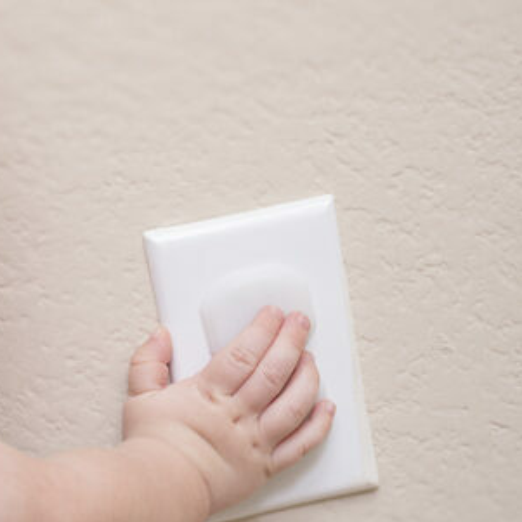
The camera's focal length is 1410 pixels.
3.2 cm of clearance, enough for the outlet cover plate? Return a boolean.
False

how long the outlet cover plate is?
Roughly 11.4 cm.

